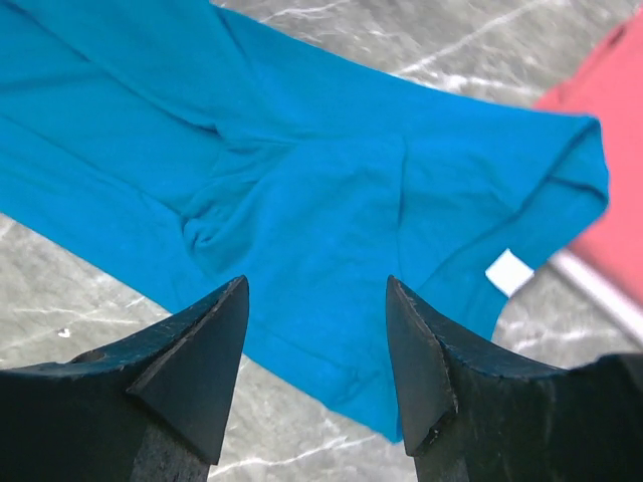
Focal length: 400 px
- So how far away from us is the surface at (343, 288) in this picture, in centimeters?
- around 29.5 cm
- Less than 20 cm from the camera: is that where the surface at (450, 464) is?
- yes
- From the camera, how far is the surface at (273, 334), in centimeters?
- around 29.4 cm
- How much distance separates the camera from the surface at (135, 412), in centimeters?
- around 6.5 cm
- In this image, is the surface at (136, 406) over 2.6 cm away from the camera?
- yes
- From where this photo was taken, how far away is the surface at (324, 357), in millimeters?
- around 291 mm
